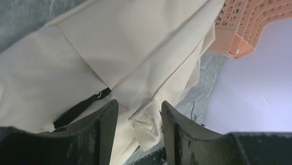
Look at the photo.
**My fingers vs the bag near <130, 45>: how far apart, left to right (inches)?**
left 0.5

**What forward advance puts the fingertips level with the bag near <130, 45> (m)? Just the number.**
0.073

